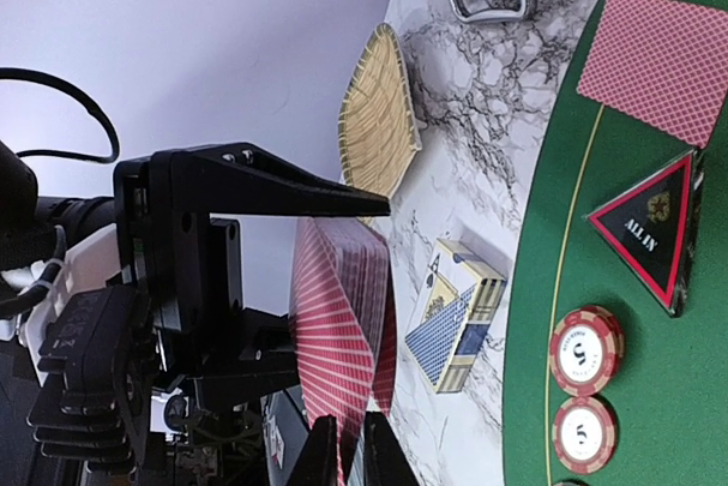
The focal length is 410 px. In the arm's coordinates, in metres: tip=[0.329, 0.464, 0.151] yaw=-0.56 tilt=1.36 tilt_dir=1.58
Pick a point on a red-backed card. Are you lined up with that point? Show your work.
Red-backed card: pixel (661, 63)
Going straight down, the gripper lands at: (351, 432)
Gap right in the picture ≈ 0.069 m
Gap up in the picture ≈ 0.133 m
Picture right, in the arm's axes = (cos(yaw), sin(yaw)) = (cos(-0.56), sin(-0.56)) = (0.847, -0.531)
Picture up, in the arm's axes = (-sin(yaw), cos(yaw)) = (0.531, 0.847)
Move = gap right * picture right + gap up * picture up = 0.069 * (0.847, -0.531) + 0.133 * (0.531, 0.847) = (0.129, 0.076) m
Target = tip + move = (0.329, 0.464) + (0.129, 0.076) = (0.458, 0.540) m
Length of the move = sqrt(0.129^2 + 0.076^2) = 0.150 m
Lined up (within 0.02 m)? 0.150 >= 0.02, so no
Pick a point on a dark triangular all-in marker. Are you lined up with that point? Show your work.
Dark triangular all-in marker: pixel (648, 225)
Going straight down, the gripper lands at: (351, 432)
Gap right in the picture ≈ 0.029 m
Gap up in the picture ≈ 0.067 m
Picture right, in the arm's axes = (cos(yaw), sin(yaw)) = (cos(-0.56), sin(-0.56)) = (0.847, -0.531)
Picture up, in the arm's axes = (-sin(yaw), cos(yaw)) = (0.531, 0.847)
Move = gap right * picture right + gap up * picture up = 0.029 * (0.847, -0.531) + 0.067 * (0.531, 0.847) = (0.060, 0.041) m
Target = tip + move = (0.329, 0.464) + (0.060, 0.041) = (0.389, 0.505) m
Length of the move = sqrt(0.060^2 + 0.041^2) = 0.073 m
Lined up (within 0.02 m)? 0.073 >= 0.02, so no
